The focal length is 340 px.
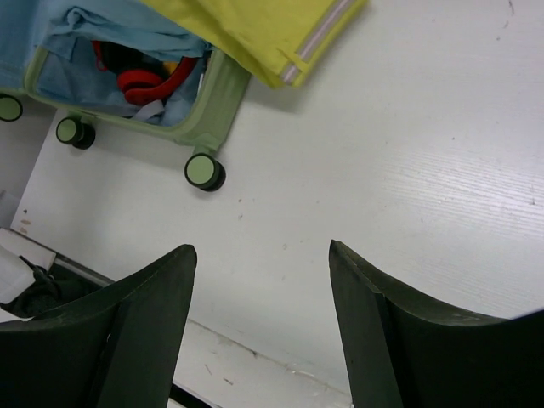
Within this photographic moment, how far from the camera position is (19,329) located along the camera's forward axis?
0.181 feet

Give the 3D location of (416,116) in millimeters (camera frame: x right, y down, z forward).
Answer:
(204, -127, 475)

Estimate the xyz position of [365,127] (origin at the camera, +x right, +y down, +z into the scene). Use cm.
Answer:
(13.7, -11.8, 49.8)

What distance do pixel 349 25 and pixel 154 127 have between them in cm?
35.0

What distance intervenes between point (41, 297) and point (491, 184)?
0.669 m

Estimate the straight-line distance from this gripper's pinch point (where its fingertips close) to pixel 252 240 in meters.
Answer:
0.378

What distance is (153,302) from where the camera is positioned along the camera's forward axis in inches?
3.83

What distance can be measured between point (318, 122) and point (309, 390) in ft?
1.271

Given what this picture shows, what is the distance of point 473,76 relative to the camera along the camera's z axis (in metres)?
0.459

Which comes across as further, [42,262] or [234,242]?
[42,262]

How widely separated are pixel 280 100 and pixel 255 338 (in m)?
0.377

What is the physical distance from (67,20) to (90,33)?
0.146ft

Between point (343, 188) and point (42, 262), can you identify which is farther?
point (42, 262)

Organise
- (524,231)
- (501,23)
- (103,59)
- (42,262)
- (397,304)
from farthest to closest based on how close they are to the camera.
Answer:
(42,262)
(103,59)
(501,23)
(524,231)
(397,304)

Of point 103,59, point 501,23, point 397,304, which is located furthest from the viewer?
point 103,59

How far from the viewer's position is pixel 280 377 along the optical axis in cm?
46.8

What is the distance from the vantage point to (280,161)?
0.535 metres

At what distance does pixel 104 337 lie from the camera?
0.230 feet

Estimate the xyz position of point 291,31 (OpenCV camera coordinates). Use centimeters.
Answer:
(2.4, -24.2, 46.1)

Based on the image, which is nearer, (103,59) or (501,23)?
(501,23)

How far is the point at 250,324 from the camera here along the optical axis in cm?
49.9

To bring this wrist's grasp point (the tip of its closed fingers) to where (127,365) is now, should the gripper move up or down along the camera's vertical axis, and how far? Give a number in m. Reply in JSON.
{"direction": "down", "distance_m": 0.019}

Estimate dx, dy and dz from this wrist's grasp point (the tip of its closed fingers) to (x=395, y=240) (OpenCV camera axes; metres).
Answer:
(0.170, 0.026, 0.303)

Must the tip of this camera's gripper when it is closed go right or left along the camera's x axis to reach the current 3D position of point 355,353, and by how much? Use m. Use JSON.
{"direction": "right", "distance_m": 0.031}

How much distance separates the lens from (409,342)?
0.062 meters

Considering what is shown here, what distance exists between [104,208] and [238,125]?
0.313 metres

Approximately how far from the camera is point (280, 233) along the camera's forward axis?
0.511 meters
